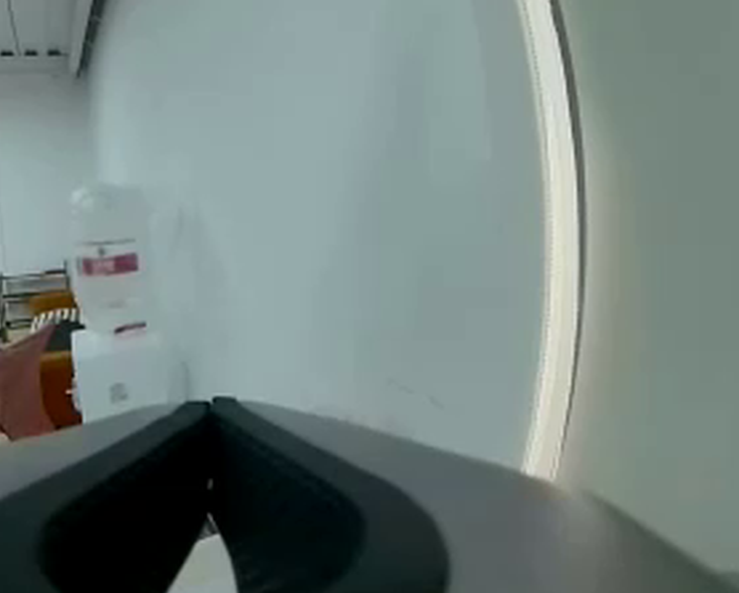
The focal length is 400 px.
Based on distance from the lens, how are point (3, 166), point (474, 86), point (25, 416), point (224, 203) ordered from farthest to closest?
point (3, 166) → point (25, 416) → point (224, 203) → point (474, 86)

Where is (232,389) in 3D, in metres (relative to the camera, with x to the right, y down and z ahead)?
(-0.350, 0.261, 1.054)

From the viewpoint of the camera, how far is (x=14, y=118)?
2724 millimetres

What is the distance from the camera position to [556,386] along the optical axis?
0.554 meters

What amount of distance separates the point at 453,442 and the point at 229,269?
64.8 centimetres

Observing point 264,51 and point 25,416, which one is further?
point 25,416

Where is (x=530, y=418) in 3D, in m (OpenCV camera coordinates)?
(0.202, 0.152, 0.531)

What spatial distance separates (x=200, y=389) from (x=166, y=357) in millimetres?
173

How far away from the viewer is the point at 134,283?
43.06 inches

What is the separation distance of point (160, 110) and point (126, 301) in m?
0.710

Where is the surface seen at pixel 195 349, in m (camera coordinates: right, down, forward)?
(-0.556, 0.195, 1.260)

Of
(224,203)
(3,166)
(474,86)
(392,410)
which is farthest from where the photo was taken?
(3,166)

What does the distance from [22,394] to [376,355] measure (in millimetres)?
1401

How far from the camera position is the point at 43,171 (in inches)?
119.54

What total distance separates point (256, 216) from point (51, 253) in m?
3.890

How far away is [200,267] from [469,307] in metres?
0.857

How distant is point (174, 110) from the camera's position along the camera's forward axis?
3.529 ft

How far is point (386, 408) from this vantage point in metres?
0.604

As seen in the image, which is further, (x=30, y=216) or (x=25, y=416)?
(x=30, y=216)

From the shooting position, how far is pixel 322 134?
58.7cm

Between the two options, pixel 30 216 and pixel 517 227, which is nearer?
pixel 517 227

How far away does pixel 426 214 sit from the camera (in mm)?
485

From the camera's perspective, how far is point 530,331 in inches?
19.11
